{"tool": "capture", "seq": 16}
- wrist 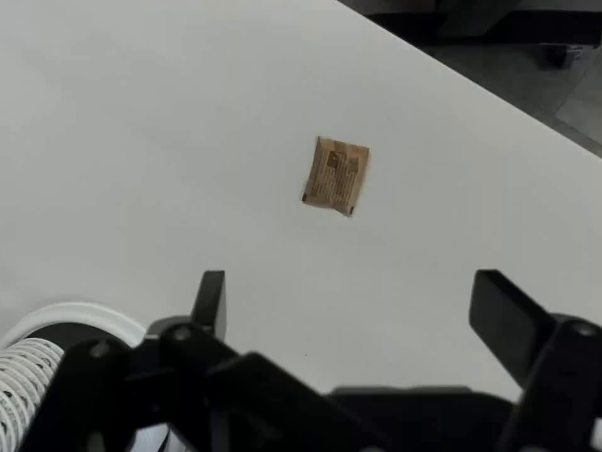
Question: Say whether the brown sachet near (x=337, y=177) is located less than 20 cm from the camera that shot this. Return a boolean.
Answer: false

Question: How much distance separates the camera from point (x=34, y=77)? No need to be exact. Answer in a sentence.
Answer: Relative to the camera, point (x=34, y=77) sits at a depth of 44 cm.

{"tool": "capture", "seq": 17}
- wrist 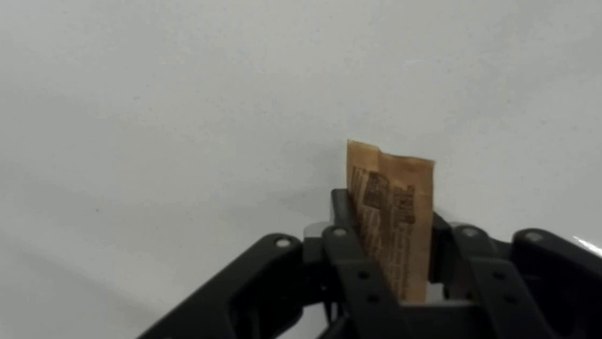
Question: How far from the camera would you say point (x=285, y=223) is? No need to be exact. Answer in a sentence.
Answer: Along the camera's viewing axis, point (x=285, y=223) is 18 cm out.

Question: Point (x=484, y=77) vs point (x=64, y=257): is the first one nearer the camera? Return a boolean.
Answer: true

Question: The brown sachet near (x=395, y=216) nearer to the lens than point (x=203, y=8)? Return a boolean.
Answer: true

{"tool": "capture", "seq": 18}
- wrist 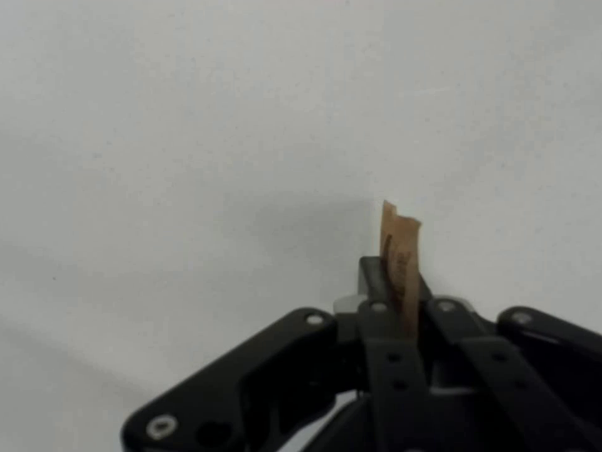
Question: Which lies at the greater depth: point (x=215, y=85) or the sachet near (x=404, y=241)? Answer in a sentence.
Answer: Out of point (x=215, y=85) and the sachet near (x=404, y=241), the one further from the camera is point (x=215, y=85).

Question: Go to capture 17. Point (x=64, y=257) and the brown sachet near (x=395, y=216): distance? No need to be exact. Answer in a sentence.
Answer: The brown sachet near (x=395, y=216) lies at a distance from point (x=64, y=257) of about 17 cm.

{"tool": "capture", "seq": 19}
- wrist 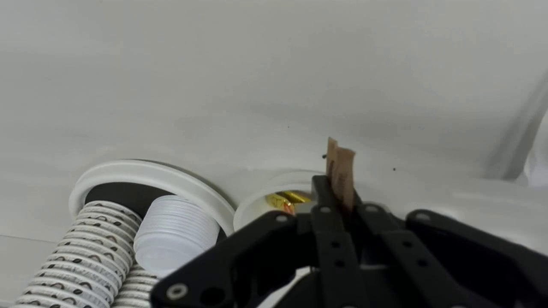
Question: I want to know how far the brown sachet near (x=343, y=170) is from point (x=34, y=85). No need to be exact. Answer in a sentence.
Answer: Going straight from the brown sachet near (x=343, y=170) to point (x=34, y=85) covers 34 cm.

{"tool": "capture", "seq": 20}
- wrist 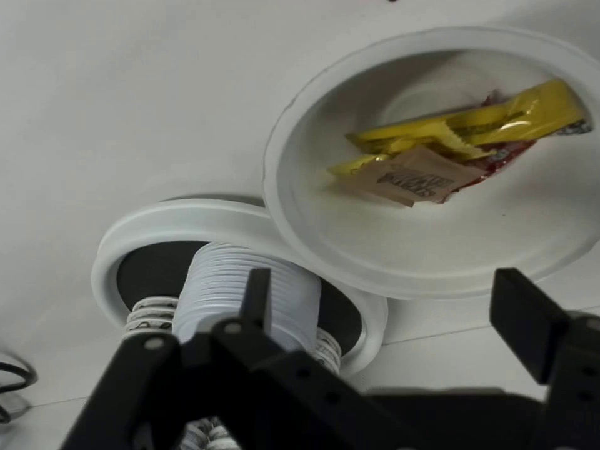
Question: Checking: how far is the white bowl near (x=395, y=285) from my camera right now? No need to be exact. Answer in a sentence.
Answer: Measured from the camera, the white bowl near (x=395, y=285) is 25 cm away.

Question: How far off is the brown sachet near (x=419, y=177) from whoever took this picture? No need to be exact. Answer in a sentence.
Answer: The brown sachet near (x=419, y=177) is at a depth of 22 cm.

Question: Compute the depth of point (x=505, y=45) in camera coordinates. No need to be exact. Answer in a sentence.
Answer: Point (x=505, y=45) appears at a camera distance of 14 cm.

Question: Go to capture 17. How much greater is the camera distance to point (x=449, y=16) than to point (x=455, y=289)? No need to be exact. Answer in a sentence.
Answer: Point (x=449, y=16) is farther from the camera than point (x=455, y=289) by 4 cm.

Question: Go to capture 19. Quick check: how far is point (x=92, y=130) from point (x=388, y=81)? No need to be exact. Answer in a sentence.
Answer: The 3D distance between point (x=92, y=130) and point (x=388, y=81) comes to 32 cm.

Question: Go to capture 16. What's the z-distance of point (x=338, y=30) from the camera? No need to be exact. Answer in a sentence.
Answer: The distance between the lens and point (x=338, y=30) is 41 cm.

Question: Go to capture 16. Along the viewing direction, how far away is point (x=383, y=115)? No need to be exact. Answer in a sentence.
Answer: Seen from the camera, point (x=383, y=115) lies at a depth of 41 cm.

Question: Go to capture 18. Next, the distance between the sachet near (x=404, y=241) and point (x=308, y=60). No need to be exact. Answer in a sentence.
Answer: Measured point to point, the sachet near (x=404, y=241) and point (x=308, y=60) are 8 cm apart.

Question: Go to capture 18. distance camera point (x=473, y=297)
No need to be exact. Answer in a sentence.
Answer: Looking through the camera, point (x=473, y=297) is about 18 cm away.

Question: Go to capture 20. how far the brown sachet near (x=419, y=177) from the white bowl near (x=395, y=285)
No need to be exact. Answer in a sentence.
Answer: From the brown sachet near (x=419, y=177) to the white bowl near (x=395, y=285) it is 7 cm.

